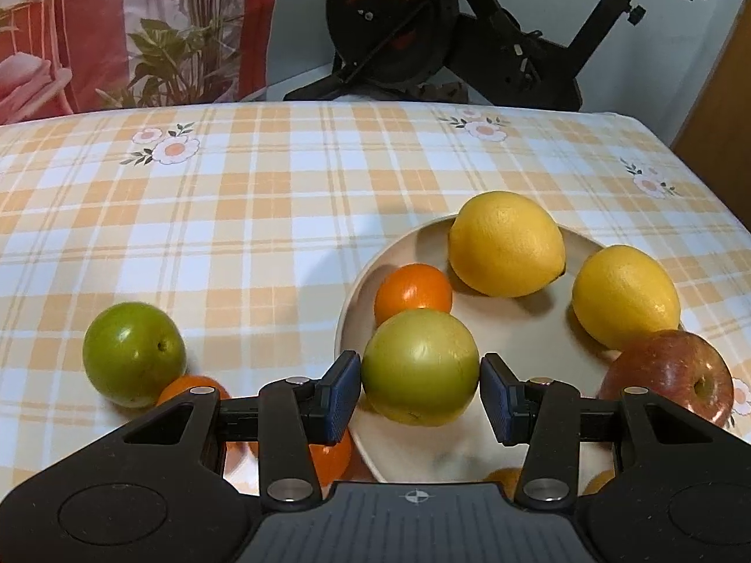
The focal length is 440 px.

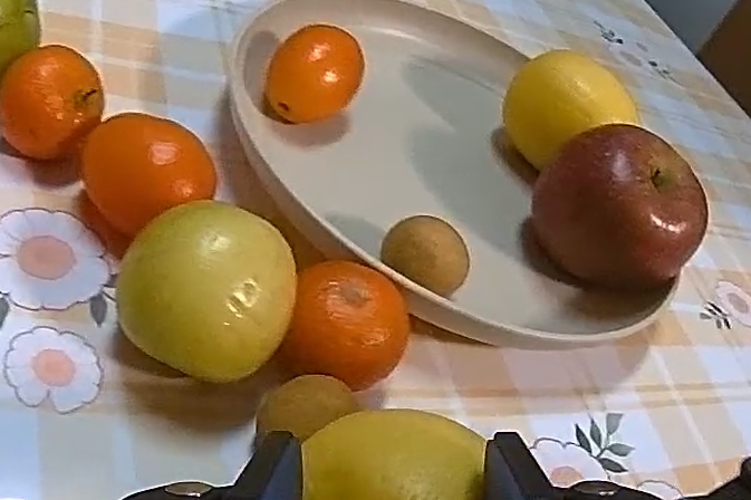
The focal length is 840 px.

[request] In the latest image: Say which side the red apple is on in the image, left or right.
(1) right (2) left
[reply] (1) right
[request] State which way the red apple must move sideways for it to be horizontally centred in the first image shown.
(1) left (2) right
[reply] (1) left
